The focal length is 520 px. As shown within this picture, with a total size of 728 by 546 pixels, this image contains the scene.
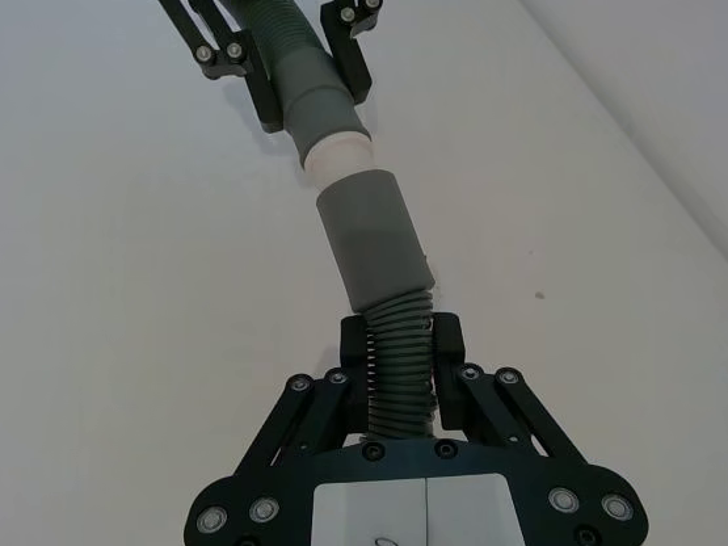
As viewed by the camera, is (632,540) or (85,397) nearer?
(632,540)

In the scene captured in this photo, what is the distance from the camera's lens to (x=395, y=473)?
10.7 cm

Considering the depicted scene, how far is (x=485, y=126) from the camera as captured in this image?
0.30 meters

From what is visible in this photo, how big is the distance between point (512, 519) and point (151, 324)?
0.15m

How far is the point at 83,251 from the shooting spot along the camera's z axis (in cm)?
21.2

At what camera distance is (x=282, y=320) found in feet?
0.69

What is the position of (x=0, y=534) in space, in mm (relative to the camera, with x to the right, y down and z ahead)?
(-112, 81, 161)

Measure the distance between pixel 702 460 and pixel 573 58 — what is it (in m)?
0.26

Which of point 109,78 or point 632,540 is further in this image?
point 109,78

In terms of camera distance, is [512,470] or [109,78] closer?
[512,470]

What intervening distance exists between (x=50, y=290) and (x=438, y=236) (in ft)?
0.56

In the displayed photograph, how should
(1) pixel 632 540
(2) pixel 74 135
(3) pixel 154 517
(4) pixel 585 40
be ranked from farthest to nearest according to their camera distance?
(4) pixel 585 40
(2) pixel 74 135
(3) pixel 154 517
(1) pixel 632 540

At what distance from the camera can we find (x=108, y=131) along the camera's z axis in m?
0.24

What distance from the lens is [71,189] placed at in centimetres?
22.4

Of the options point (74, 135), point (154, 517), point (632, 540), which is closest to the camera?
point (632, 540)

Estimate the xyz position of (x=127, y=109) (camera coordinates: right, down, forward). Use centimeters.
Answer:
(-11.3, -7.8, 24.9)

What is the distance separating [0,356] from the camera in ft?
0.62

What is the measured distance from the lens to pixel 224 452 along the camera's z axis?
18.2cm

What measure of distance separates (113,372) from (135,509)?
0.05m

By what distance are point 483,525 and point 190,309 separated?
0.15 m

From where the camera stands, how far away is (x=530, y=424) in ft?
0.43

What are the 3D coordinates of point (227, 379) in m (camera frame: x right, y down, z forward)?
(-0.051, 0.040, 0.195)

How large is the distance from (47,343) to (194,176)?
0.303ft
